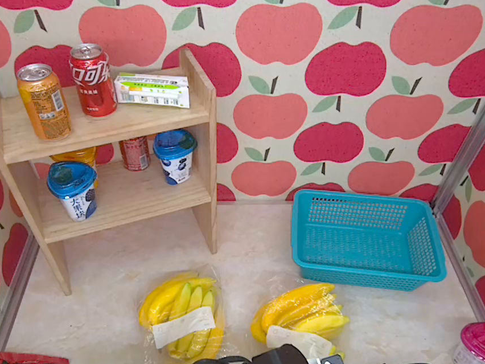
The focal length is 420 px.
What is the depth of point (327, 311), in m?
0.900
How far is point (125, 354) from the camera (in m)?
0.937
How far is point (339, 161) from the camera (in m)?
1.174
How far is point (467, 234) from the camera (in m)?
1.163
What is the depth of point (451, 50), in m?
0.932
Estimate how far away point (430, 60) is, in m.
0.949
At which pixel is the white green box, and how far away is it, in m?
(168, 90), 0.777 m
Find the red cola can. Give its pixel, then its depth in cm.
(90, 66), 70.3 cm
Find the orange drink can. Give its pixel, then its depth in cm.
(42, 93), 65.9 cm
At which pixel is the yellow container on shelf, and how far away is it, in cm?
(87, 155), 89.2 cm
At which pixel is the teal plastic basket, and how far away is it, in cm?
(386, 243), 130.1 cm
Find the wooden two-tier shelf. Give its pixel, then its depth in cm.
(90, 147), 74.8 cm
